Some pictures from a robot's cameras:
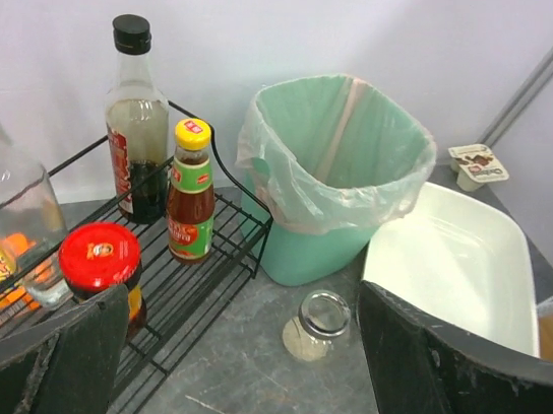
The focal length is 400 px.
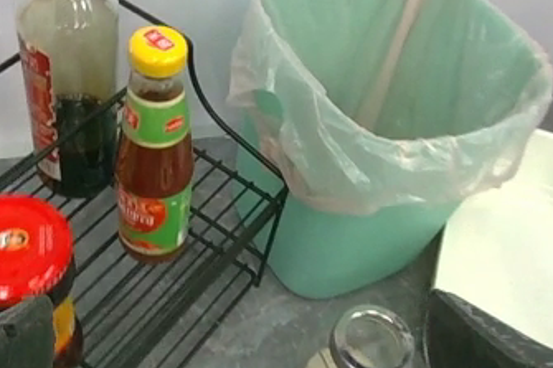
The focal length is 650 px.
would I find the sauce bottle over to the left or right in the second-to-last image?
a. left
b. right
a
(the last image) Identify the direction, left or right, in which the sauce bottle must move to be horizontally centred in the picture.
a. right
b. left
a
